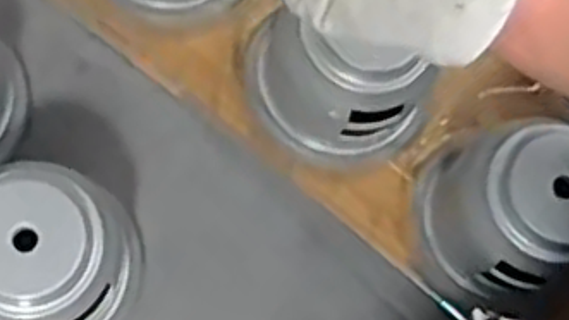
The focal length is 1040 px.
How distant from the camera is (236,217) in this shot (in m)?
0.498

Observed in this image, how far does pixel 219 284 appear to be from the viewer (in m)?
0.491

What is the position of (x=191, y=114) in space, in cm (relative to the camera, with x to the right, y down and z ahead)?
(-4.5, -2.2, 50.3)

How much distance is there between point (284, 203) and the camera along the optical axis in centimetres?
50.0

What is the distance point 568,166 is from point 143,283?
0.196m

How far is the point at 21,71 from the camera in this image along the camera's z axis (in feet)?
1.627

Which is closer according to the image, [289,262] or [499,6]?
[499,6]

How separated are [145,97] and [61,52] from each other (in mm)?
48

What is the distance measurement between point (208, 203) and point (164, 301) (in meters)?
0.051

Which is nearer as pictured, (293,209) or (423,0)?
(423,0)

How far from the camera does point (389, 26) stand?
0.284 meters

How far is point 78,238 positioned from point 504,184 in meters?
0.177

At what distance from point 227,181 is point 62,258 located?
0.388 ft

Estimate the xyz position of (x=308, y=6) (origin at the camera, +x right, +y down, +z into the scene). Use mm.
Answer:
(7, -43, 288)

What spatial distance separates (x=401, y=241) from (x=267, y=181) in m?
0.071

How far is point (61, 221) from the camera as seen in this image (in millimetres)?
404

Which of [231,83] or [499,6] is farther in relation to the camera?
[231,83]

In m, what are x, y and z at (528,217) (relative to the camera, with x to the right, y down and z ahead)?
(0.100, 0.024, 0.434)

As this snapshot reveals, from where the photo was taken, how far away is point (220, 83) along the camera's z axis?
0.502m

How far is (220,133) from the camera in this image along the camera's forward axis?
0.503m

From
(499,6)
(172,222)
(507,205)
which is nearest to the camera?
(499,6)

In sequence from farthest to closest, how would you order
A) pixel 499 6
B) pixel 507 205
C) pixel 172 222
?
pixel 172 222 → pixel 507 205 → pixel 499 6

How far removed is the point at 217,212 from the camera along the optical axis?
498mm
